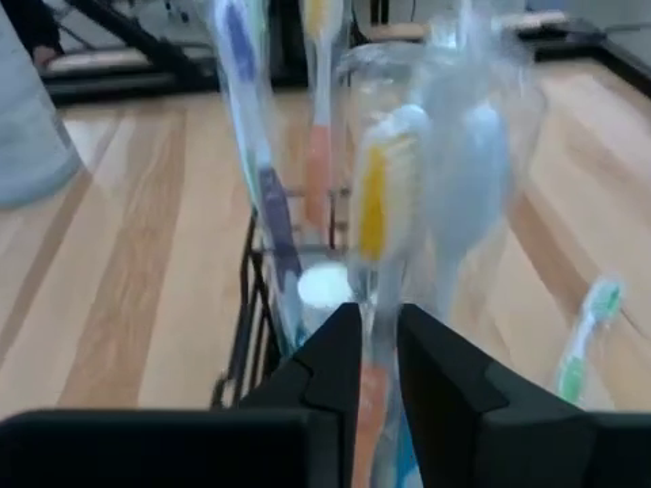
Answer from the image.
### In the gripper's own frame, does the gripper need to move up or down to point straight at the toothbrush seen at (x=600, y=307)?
down

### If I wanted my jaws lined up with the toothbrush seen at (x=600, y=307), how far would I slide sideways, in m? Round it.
0.15m to the right

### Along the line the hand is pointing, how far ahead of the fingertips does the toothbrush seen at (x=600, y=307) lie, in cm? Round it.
approx. 15cm

